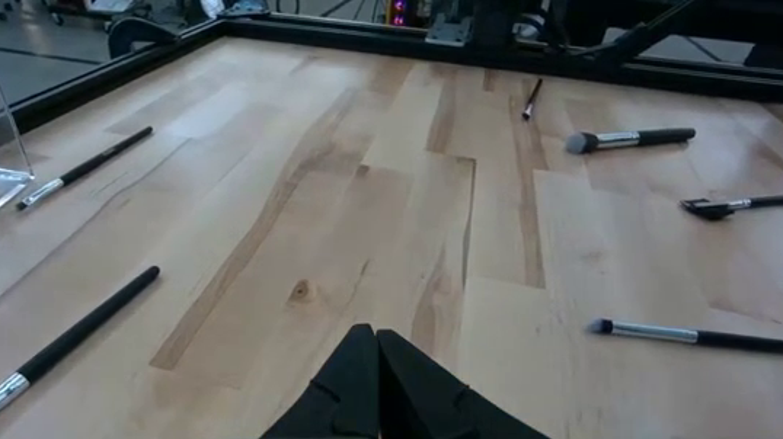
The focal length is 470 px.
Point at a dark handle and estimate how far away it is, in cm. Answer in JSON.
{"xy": [40, 364], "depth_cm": 19.7}
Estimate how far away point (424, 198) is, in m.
0.330
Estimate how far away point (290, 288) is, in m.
0.250
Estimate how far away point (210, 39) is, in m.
0.628
